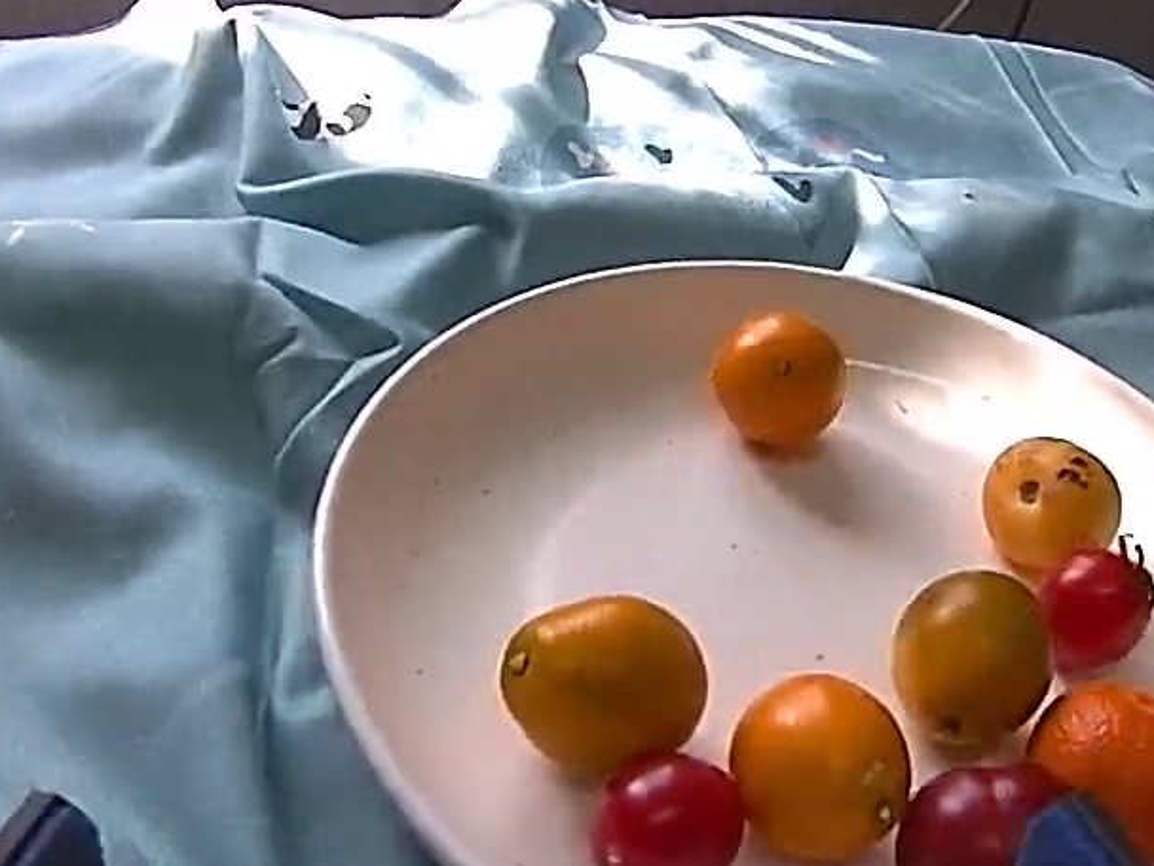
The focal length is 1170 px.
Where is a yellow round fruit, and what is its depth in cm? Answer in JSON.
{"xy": [604, 677], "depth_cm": 22.1}
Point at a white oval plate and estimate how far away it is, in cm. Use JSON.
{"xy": [551, 454], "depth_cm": 31.2}
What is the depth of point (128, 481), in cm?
27.8
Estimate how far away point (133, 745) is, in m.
0.221
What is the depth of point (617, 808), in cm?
20.8
